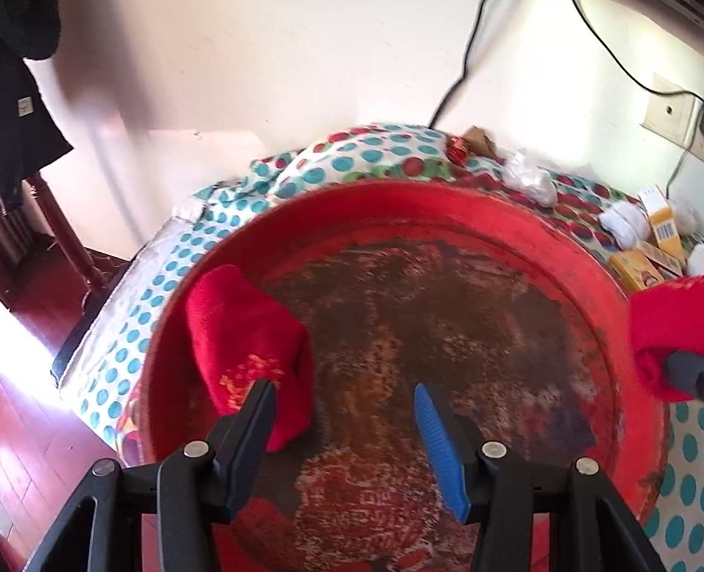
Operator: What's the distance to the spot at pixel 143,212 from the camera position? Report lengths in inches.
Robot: It's about 31.8 in away.
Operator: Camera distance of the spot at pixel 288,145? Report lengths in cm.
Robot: The depth is 52.1 cm.
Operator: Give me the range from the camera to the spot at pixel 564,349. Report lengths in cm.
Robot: 19.7 cm or so.
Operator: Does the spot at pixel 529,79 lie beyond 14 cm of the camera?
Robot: Yes.
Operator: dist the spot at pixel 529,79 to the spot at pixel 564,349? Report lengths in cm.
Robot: Somewhere around 34.1 cm.
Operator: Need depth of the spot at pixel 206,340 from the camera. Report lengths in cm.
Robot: Looks like 15.7 cm.
